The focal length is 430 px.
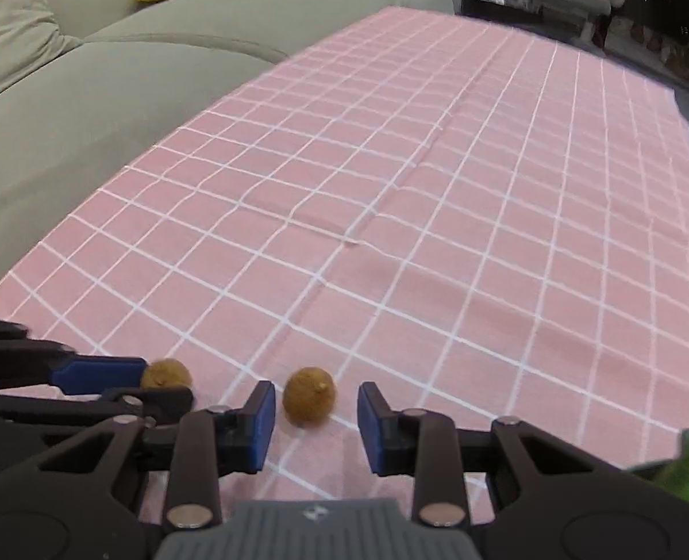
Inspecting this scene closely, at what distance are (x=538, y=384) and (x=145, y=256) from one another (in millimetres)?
273

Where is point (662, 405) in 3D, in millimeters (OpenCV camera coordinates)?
(201, 76, 207)

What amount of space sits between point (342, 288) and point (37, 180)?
0.359 meters

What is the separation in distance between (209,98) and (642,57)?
3.141 meters

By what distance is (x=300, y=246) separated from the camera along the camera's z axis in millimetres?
291

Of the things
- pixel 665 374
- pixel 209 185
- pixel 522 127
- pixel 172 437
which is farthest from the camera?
pixel 522 127

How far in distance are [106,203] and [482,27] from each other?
71.6cm

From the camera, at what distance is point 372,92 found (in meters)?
0.458

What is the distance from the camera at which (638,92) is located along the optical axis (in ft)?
1.796

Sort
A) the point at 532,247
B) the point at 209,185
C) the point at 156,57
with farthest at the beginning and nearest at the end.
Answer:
the point at 156,57
the point at 209,185
the point at 532,247

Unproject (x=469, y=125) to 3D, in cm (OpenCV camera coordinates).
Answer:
(12.8, -15.7, 40.7)

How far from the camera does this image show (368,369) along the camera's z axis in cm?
23.1

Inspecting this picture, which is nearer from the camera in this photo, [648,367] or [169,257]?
[648,367]

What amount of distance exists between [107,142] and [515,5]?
7.953ft

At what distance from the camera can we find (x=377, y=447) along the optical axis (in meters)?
0.103

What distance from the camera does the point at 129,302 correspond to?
26.1cm

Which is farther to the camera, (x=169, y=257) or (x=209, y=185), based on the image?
(x=209, y=185)

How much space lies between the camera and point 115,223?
0.315 meters

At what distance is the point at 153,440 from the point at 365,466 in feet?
0.436

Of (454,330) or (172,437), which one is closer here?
(172,437)

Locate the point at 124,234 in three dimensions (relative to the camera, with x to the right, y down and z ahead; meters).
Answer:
(-0.172, -0.037, 0.305)

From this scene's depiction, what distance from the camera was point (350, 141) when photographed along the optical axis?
15.06 inches

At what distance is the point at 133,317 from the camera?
9.93 inches
